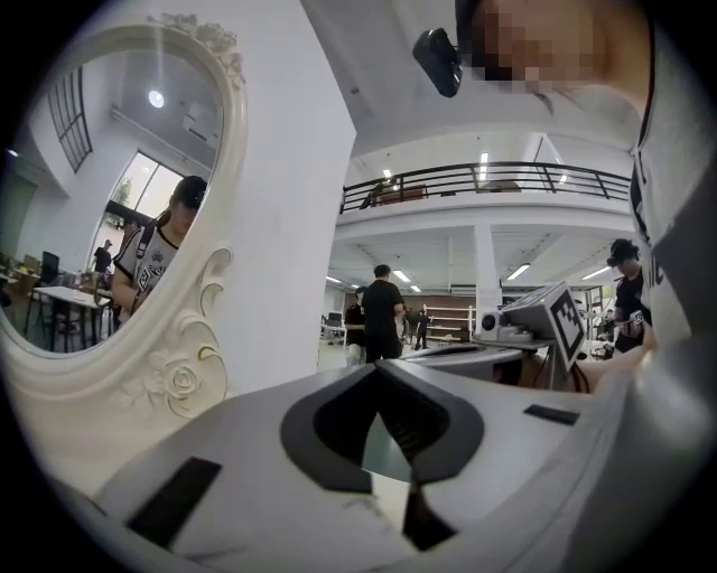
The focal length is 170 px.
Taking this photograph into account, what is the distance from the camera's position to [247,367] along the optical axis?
0.991 ft

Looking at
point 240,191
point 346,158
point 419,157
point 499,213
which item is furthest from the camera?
point 419,157

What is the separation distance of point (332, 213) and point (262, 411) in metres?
0.627

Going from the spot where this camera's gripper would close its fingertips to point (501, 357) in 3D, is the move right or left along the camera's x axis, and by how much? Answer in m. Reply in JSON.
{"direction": "right", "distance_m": 0.091}

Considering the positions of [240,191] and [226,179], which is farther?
[240,191]

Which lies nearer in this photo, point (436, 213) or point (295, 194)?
point (295, 194)

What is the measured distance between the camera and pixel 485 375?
0.314ft

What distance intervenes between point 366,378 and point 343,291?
4.350m

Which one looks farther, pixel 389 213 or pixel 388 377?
pixel 389 213

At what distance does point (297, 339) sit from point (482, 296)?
7.300 ft

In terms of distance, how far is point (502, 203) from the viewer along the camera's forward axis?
6.291ft

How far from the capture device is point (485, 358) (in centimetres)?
10.1

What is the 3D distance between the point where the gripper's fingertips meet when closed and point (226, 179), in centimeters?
36.2

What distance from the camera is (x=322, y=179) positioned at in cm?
52.0

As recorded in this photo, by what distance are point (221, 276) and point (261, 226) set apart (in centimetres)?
15.5

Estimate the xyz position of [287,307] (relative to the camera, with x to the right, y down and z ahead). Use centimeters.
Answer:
(-20.9, 6.5, 41.9)

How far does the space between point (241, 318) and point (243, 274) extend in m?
0.092

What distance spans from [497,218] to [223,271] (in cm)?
293.2

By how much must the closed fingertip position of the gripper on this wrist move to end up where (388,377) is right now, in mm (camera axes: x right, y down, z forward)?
(5, 4, -16)

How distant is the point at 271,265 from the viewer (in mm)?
373

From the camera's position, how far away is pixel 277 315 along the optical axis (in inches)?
15.32

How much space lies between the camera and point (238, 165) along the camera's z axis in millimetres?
230

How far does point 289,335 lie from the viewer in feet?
1.392

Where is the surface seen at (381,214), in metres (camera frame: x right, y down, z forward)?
(0.248, -1.133, 2.654)

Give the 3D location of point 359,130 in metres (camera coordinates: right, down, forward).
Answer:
(-0.124, -2.566, 2.253)

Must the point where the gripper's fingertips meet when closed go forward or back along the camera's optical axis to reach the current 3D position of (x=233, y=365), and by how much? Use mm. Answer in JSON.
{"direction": "forward", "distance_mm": 165}

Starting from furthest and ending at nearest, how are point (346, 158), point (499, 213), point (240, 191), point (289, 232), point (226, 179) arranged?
point (499, 213) > point (346, 158) > point (289, 232) > point (240, 191) > point (226, 179)
